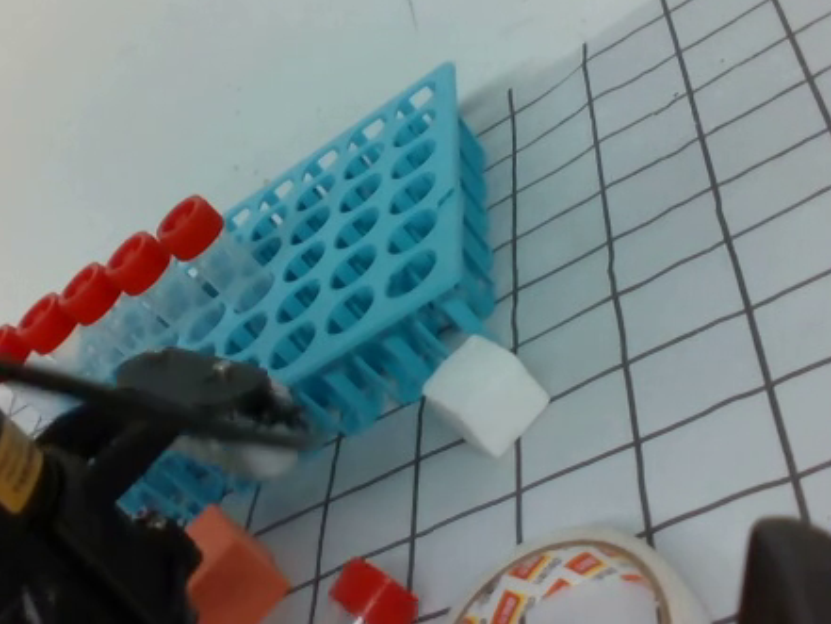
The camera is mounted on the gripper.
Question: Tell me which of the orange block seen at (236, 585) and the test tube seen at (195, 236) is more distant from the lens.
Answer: The test tube.

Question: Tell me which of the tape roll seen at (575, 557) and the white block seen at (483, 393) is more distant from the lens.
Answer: The white block.

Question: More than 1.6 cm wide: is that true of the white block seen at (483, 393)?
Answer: Yes.

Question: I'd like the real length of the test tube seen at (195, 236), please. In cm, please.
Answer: About 5.3 cm.

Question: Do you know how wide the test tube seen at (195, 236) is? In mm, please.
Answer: About 22 mm.

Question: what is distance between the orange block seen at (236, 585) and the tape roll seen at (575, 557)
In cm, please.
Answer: About 13.5 cm.

